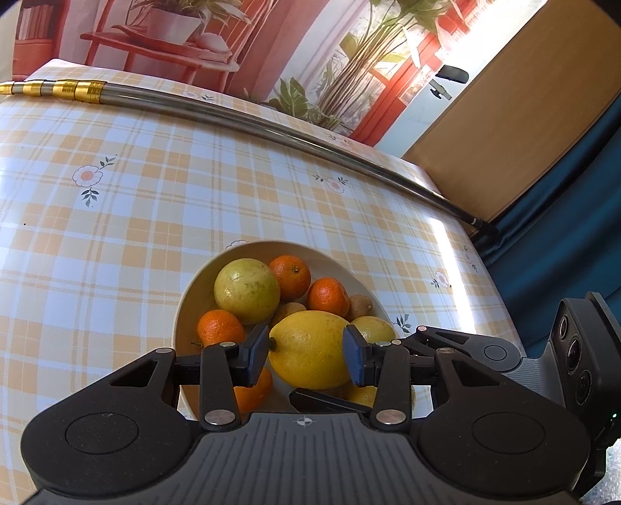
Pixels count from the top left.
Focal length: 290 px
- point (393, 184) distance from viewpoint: 502mm
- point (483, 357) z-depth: 172mm
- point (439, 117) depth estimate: 666mm
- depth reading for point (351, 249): 345mm
